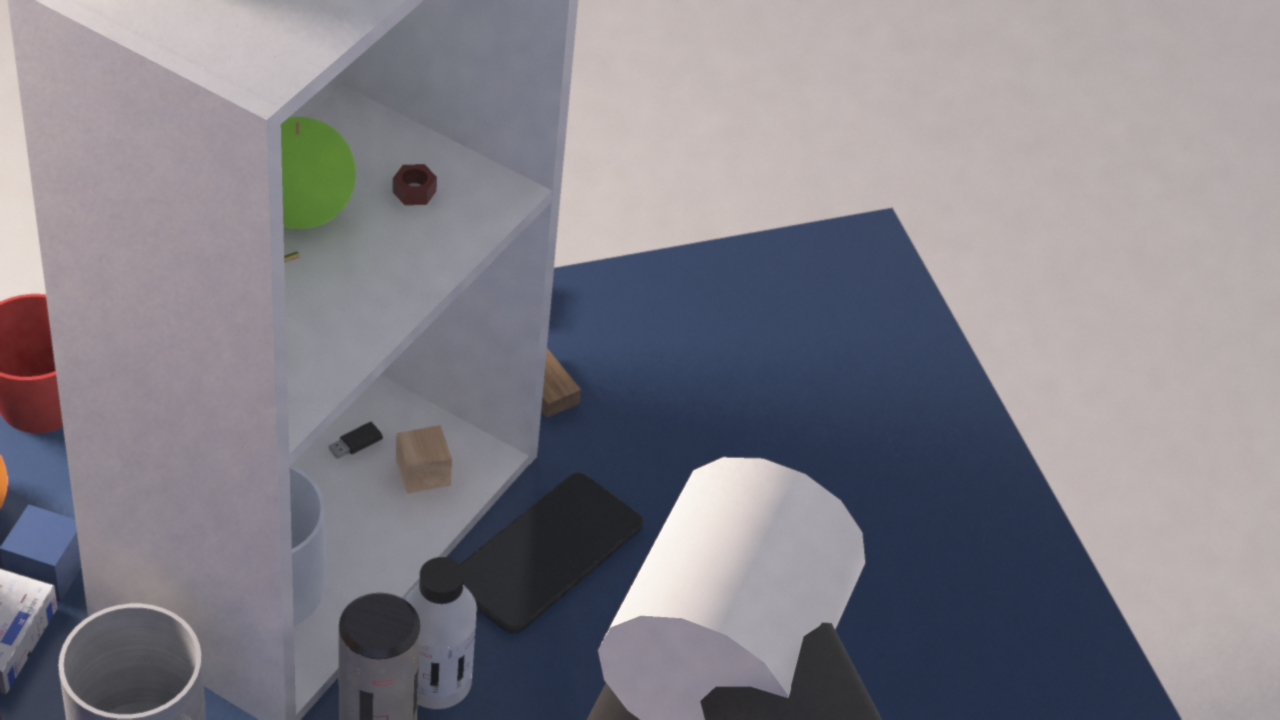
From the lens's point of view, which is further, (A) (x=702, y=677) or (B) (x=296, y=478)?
(B) (x=296, y=478)

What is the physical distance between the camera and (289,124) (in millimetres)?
1562

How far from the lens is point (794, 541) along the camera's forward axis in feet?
3.841

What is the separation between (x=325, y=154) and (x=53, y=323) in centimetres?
20.2

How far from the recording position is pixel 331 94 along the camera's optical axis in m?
1.685

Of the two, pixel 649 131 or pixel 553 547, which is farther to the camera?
pixel 649 131

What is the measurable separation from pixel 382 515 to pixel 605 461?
18.2cm

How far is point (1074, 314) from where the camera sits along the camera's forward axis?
293.4 cm

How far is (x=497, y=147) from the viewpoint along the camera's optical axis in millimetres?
1644

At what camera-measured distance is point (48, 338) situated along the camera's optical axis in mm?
1848

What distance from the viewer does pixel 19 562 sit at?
171.0 centimetres

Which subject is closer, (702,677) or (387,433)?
(702,677)

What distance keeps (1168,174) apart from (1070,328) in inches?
12.94

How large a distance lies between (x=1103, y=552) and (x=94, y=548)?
136.3 centimetres

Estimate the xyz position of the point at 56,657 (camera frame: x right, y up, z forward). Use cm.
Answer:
(-40.9, -20.8, 169.8)

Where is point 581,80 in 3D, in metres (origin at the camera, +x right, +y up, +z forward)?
(-0.076, 0.362, 3.141)

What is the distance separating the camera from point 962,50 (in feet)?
10.668
